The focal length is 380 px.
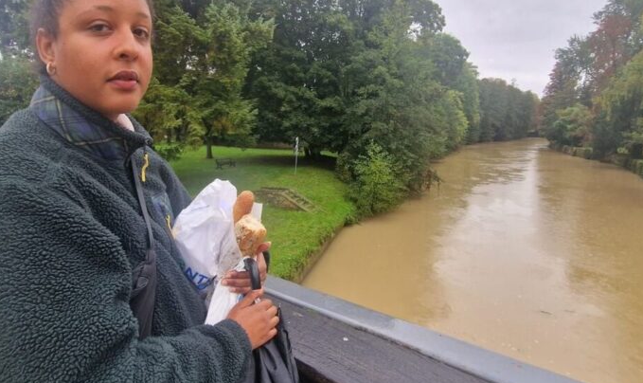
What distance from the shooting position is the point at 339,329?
1.28 metres

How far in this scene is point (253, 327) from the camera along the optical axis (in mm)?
880

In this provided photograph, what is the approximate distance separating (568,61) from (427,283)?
152 feet

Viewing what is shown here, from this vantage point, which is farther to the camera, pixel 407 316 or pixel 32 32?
pixel 407 316

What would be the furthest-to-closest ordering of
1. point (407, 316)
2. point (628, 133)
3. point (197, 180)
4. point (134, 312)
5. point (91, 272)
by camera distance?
point (628, 133)
point (197, 180)
point (407, 316)
point (134, 312)
point (91, 272)

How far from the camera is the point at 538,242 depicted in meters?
10.8

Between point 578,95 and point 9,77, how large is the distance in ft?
155

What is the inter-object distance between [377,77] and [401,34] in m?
1.89

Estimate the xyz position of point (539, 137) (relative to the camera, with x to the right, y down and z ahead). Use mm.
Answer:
(38501, -9579, 69802)

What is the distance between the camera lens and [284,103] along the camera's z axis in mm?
14508

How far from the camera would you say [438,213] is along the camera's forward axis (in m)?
13.5

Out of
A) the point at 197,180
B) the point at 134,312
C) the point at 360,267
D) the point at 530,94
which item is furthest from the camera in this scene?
the point at 530,94

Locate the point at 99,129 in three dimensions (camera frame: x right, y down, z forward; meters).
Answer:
(-0.47, -0.13, 0.78)

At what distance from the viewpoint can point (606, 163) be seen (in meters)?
29.9

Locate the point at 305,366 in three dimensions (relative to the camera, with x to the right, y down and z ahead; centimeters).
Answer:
(-5, 50, 112)

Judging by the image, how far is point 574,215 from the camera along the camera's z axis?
13869mm

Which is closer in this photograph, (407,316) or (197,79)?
(407,316)

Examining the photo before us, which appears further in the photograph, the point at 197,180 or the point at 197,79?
the point at 197,180

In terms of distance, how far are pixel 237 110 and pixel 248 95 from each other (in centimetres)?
583

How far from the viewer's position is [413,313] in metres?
7.08

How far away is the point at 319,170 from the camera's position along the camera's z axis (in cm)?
1563

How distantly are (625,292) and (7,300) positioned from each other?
10.1m

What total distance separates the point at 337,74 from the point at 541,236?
941 cm
